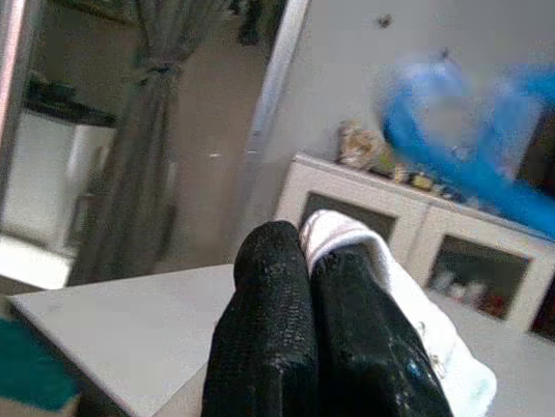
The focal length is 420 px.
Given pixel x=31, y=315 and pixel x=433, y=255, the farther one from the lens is pixel x=433, y=255.
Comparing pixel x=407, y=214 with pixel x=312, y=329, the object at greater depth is pixel x=407, y=214.
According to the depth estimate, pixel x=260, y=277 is 0.071 m from the camera.
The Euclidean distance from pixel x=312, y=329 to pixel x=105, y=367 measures 0.313 m.
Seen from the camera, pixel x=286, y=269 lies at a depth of 0.072 m.
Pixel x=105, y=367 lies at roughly 0.323 m from the camera.
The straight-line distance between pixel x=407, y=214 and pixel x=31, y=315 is 0.905 m.
